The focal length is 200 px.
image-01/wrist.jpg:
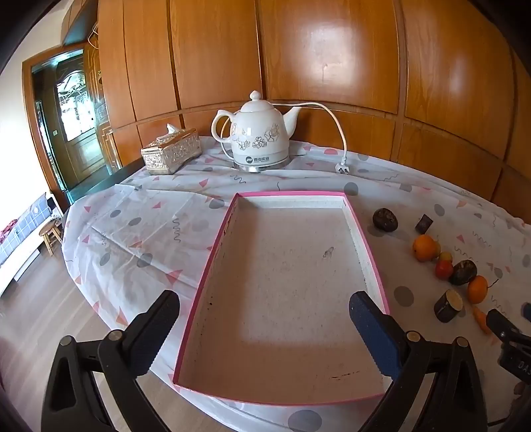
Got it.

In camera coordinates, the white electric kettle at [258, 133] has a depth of 0.418 meters.
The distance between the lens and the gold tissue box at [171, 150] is 0.507 meters.
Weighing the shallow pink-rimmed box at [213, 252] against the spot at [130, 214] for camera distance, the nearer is the shallow pink-rimmed box at [213, 252].
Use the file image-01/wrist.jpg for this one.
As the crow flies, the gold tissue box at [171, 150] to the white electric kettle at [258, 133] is 0.268 meters.
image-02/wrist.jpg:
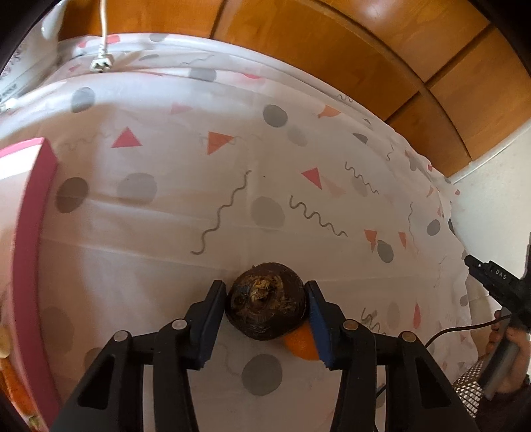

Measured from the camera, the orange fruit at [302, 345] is 0.103 meters away.
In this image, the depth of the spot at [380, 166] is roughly 0.250 meters.
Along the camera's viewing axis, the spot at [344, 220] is 0.196 meters out.
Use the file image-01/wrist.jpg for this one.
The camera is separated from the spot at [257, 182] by 0.402 meters.
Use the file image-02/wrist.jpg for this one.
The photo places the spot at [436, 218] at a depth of 0.247 meters.
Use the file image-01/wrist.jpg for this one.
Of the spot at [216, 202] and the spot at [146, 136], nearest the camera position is the spot at [216, 202].
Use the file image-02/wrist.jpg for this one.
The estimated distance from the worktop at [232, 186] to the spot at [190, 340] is 0.118 meters.
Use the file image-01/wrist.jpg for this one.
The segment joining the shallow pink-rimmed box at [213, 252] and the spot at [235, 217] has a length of 0.101 meters.
